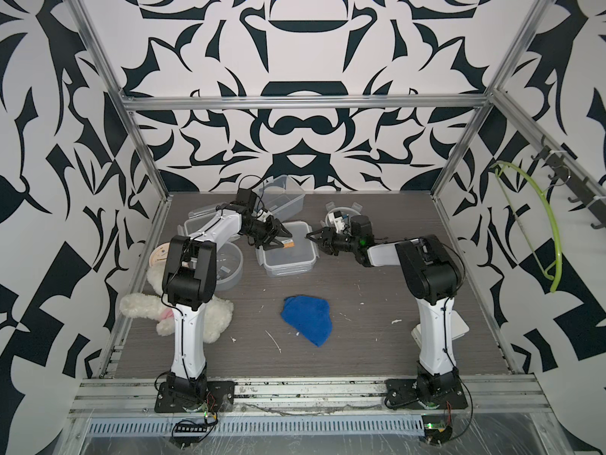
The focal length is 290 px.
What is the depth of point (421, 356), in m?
0.68
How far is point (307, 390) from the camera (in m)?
0.76
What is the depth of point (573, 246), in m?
0.68
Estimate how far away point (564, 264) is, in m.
0.68
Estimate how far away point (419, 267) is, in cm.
59.8
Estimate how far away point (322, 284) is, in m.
0.97
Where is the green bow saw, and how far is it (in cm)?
(556, 280), 67.7 cm
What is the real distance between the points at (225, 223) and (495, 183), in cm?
83.1
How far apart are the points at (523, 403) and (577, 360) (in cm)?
18.1
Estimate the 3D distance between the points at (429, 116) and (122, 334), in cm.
124.0
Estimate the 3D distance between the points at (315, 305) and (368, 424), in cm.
32.0
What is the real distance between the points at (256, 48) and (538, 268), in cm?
96.1
